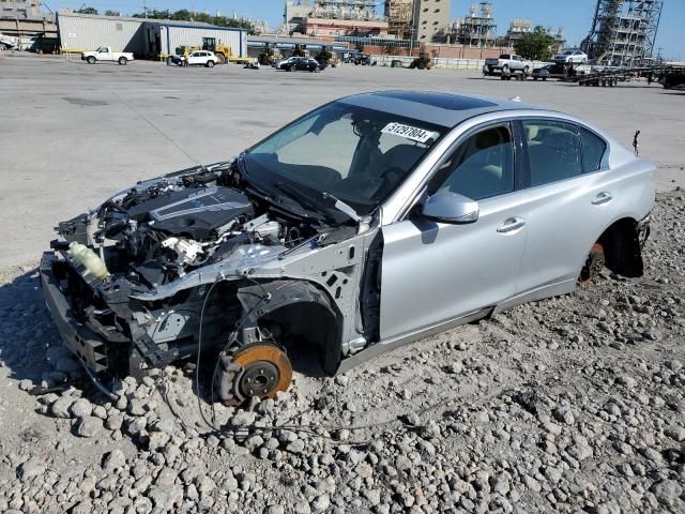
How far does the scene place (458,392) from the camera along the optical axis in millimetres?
3648

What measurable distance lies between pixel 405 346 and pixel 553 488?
149cm

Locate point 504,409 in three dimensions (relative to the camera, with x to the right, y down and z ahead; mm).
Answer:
(979, 921, 3449)

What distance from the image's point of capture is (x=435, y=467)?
2965mm

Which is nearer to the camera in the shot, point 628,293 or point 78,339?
point 78,339

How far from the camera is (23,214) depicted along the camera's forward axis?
6.50 m

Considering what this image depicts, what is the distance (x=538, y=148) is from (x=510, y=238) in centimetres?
83

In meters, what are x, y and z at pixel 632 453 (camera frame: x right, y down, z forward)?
(1.60, 1.08, 3.15)

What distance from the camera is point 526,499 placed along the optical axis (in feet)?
9.22

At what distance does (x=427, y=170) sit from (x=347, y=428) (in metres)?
1.62

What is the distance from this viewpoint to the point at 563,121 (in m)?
4.50

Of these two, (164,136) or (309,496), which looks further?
(164,136)

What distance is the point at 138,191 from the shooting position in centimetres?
430

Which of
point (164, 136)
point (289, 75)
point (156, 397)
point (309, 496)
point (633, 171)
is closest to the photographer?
point (309, 496)

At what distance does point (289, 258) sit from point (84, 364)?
4.28 feet

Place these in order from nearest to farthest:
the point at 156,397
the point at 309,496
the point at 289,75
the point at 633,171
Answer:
1. the point at 309,496
2. the point at 156,397
3. the point at 633,171
4. the point at 289,75

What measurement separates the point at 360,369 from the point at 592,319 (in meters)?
2.13

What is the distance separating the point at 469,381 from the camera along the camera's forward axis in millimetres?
3768

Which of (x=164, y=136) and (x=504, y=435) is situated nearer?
(x=504, y=435)

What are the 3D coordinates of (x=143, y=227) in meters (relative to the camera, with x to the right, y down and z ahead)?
(-1.25, -0.18, 3.58)

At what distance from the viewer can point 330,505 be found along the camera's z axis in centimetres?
272

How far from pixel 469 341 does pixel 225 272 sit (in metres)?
2.07

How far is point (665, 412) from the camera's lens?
11.5 feet
